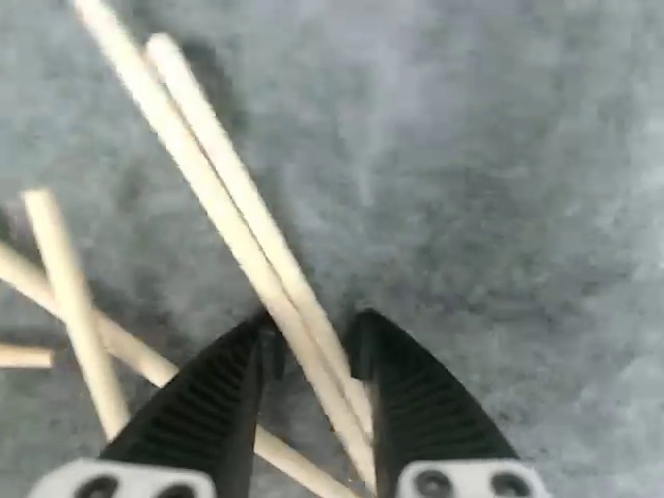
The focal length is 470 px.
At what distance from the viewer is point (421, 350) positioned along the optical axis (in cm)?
11.0

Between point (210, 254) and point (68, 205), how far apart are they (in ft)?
0.108

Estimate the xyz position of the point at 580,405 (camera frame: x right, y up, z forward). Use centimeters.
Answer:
(8.6, -5.5, 16.0)

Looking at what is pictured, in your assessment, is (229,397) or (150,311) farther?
(150,311)

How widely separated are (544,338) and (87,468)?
5.06 inches

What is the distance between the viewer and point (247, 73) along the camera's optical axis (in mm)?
104

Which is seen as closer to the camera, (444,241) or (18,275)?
(18,275)

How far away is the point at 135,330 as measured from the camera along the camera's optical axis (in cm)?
11.8

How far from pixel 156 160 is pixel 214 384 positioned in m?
0.052

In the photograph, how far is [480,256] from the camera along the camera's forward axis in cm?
13.3

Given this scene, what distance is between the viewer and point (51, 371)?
11.6cm

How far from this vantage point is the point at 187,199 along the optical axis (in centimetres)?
11.3

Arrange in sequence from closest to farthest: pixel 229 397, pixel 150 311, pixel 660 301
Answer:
1. pixel 229 397
2. pixel 150 311
3. pixel 660 301

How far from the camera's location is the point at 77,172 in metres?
0.105

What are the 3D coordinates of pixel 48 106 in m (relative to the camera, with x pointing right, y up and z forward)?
(-0.059, 0.029, 0.100)

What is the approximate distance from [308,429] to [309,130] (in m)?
0.085

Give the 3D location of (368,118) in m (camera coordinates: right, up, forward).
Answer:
(0.010, 0.030, 0.114)

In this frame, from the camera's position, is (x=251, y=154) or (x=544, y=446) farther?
(x=544, y=446)

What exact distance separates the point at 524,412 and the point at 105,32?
0.158m

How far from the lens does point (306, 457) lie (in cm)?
14.0

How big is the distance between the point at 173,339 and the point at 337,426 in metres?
0.051

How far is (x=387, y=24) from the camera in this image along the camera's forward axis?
10.8 cm

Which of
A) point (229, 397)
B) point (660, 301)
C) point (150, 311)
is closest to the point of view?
point (229, 397)
